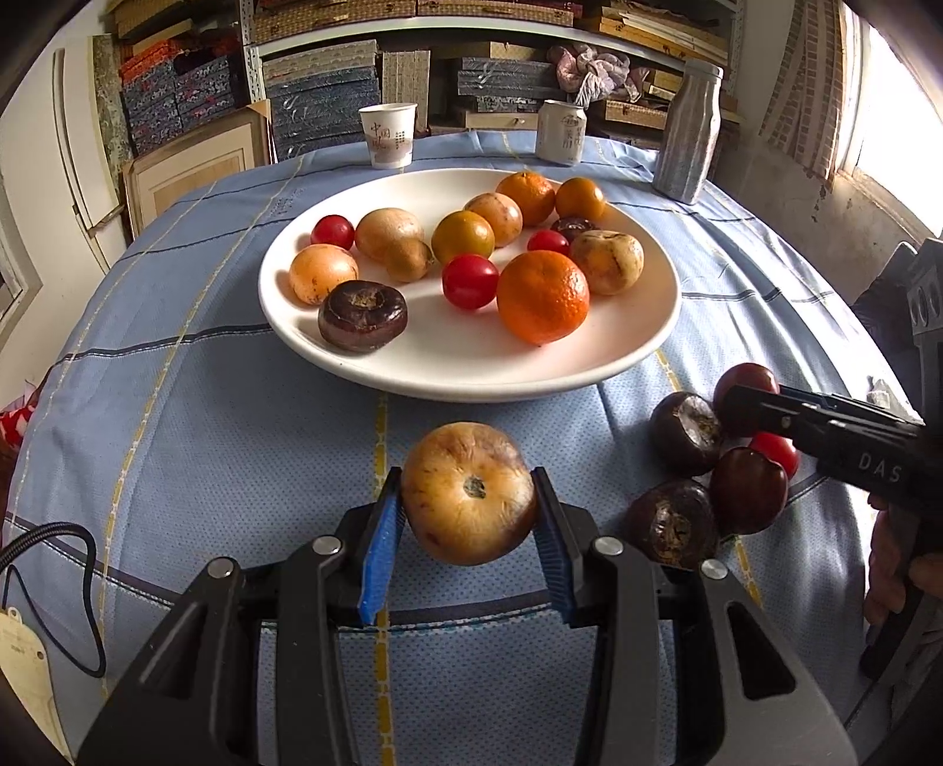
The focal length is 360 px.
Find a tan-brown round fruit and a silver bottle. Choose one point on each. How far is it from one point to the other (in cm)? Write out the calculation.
Tan-brown round fruit: pixel (470, 504), depth ≈ 9.7 cm
Silver bottle: pixel (689, 139), depth ≈ 30.8 cm
Gap across the image ≈ 44.2 cm
Depth gap = 30.8 - 9.7 = 21.1 cm
Straight-line distance = sqrt(gap across the image^2 + depth gap^2) = sqrt(44.2^2 + 21.1^2) = 49.0 cm
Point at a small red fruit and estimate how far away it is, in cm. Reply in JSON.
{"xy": [332, 230], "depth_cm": 20.9}
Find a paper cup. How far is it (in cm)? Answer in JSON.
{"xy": [388, 123], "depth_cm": 33.4}
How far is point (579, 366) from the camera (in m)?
0.167
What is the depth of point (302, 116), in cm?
88.6
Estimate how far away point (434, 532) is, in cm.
9.5
